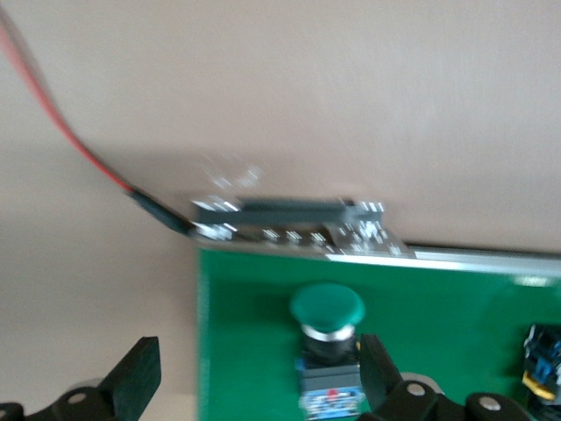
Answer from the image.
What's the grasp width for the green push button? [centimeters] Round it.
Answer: 3 cm
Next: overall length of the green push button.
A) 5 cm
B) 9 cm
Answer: A) 5 cm
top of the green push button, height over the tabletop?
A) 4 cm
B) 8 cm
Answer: B) 8 cm
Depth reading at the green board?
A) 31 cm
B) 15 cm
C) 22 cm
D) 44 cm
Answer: C) 22 cm
